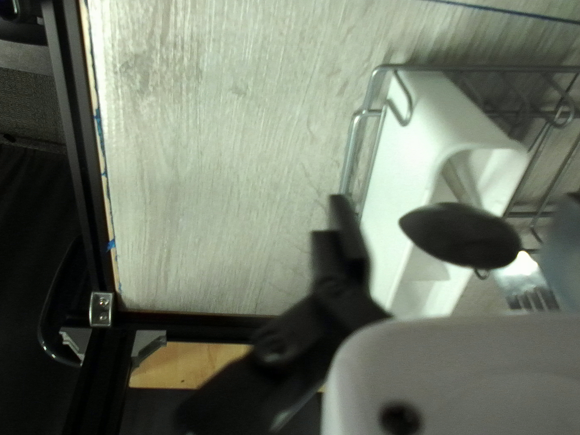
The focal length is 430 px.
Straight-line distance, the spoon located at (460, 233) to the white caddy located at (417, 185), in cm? 6.4
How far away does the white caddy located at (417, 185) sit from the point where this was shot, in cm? 22.0
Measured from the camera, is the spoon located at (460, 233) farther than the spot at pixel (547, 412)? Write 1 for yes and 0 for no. 1
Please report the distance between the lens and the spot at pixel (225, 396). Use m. 0.094
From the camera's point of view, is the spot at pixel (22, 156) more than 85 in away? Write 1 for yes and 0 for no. 0
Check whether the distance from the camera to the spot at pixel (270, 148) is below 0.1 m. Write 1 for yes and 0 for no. 0
